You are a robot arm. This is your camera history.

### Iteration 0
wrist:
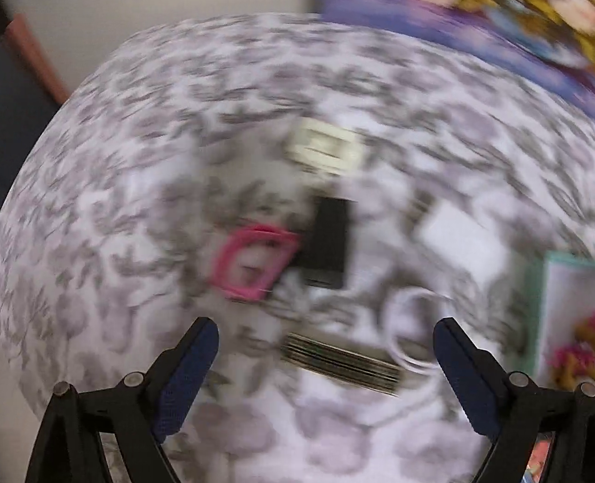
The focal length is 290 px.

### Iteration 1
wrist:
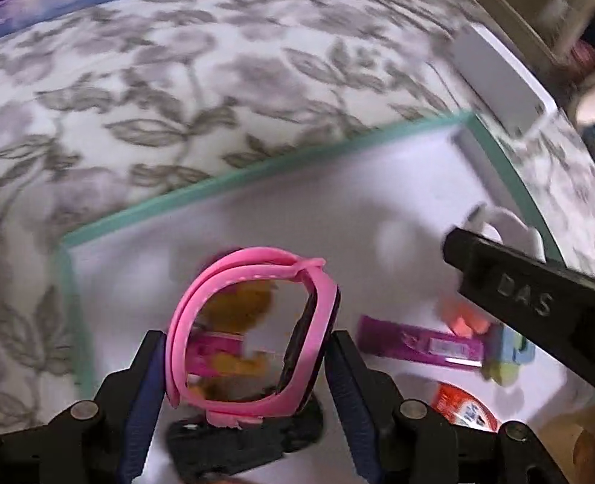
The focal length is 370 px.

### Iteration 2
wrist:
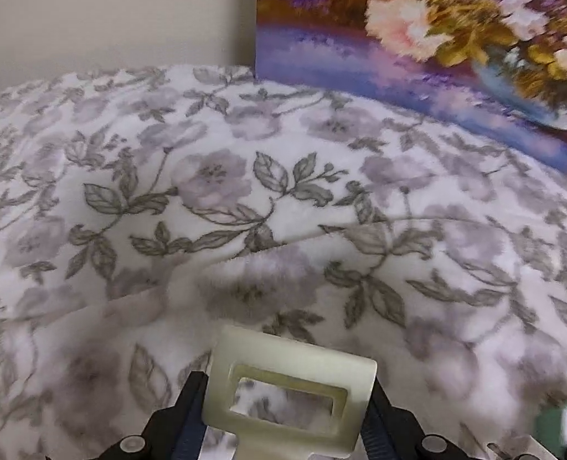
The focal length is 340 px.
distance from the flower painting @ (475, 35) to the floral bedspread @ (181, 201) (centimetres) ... 31.9
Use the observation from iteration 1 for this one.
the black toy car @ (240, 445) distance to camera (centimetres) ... 14.7
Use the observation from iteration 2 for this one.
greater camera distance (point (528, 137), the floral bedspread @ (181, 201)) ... point (528, 137)
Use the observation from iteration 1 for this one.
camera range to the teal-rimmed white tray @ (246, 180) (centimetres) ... 20.2
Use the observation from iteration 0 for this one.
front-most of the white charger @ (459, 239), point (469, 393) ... point (469, 393)
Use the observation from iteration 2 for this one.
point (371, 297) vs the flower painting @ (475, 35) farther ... flower painting @ (475, 35)
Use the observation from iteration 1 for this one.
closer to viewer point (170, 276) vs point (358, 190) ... point (170, 276)
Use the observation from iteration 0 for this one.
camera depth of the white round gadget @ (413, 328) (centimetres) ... 17.6
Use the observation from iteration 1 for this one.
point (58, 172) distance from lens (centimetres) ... 20.9
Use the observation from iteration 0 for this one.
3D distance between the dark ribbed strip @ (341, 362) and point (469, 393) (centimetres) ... 10.1
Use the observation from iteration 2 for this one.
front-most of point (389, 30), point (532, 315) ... point (532, 315)
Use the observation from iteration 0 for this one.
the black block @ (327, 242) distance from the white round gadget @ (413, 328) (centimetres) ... 8.5
